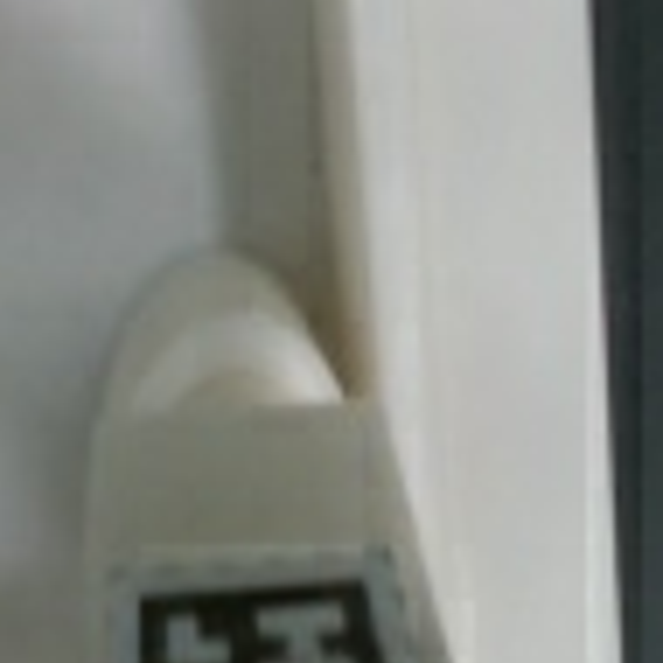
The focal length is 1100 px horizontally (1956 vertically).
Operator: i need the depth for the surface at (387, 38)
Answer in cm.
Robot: 12.6 cm
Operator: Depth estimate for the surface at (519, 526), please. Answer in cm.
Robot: 13.5 cm
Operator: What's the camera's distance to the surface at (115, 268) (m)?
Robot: 0.145 m
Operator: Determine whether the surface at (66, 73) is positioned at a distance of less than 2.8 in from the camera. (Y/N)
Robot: N
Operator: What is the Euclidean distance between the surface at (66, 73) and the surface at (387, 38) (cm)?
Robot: 4.3 cm
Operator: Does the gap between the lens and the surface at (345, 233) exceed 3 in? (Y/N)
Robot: Y
